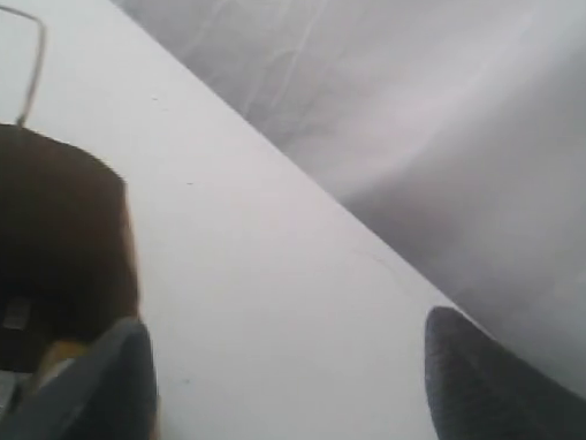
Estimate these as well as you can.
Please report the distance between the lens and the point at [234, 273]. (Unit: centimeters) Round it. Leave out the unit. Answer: 63
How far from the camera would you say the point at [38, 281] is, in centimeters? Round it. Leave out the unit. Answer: 43
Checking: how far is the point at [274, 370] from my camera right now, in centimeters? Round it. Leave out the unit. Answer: 59
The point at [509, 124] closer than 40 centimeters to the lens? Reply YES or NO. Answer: NO
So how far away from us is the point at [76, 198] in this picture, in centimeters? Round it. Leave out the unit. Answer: 33
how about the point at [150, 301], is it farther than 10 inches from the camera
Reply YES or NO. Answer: YES
